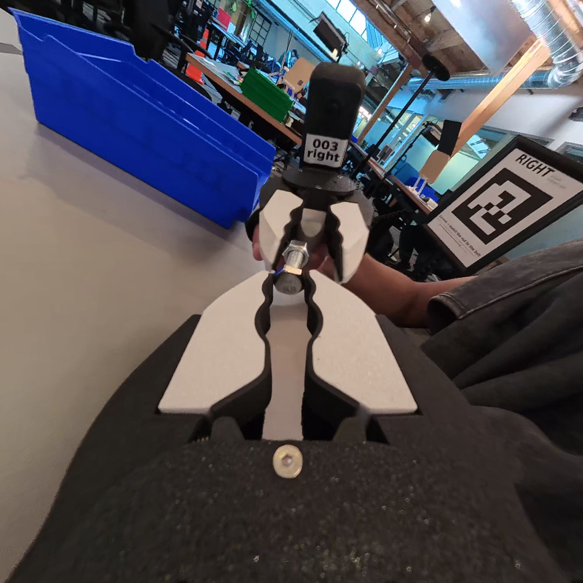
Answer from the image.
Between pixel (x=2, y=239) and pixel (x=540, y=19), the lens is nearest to pixel (x=2, y=239).
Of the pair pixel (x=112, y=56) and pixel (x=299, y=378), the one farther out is pixel (x=112, y=56).
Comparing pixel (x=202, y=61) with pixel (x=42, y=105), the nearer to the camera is pixel (x=42, y=105).
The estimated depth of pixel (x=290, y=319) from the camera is 32.6 cm.
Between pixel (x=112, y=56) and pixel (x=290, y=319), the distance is 48.7 cm.
